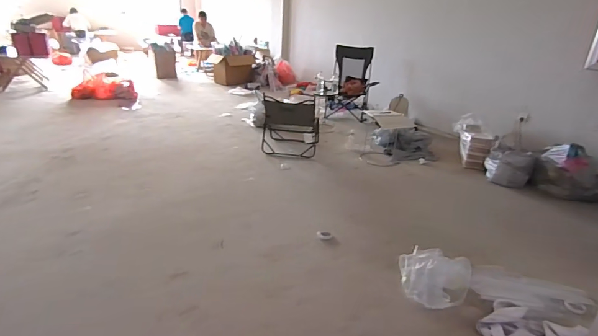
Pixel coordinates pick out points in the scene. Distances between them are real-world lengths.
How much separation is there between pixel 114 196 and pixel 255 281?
1232 mm

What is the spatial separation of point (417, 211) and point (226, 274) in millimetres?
1246

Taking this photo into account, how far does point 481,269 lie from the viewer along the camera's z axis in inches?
74.82

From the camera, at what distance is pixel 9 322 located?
1590 millimetres

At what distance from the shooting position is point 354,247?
2114 millimetres

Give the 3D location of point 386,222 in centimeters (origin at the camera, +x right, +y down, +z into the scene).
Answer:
(53.8, 34.0, 225.7)

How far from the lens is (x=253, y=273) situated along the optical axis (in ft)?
6.36

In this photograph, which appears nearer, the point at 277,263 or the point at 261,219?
the point at 277,263

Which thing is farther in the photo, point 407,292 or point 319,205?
point 319,205

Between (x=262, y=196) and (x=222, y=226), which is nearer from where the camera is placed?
(x=222, y=226)

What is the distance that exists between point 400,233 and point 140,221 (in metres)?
1.57

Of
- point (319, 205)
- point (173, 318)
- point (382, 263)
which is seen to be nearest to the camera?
point (173, 318)

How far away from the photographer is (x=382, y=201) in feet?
8.15

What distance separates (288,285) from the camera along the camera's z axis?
193.1cm

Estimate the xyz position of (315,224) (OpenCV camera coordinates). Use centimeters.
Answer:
(10.1, 35.6, 230.6)

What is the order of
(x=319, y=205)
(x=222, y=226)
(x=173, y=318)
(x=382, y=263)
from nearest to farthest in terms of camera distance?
(x=173, y=318) → (x=382, y=263) → (x=222, y=226) → (x=319, y=205)

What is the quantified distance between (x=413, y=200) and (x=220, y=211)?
4.271 ft

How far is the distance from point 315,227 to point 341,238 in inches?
7.17

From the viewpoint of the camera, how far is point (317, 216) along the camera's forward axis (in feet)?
7.81

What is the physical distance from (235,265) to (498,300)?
1339mm

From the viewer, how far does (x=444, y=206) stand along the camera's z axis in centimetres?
238.8

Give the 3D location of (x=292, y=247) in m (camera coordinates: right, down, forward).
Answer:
(-0.040, 0.462, 2.111)

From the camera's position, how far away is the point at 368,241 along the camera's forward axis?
2141mm
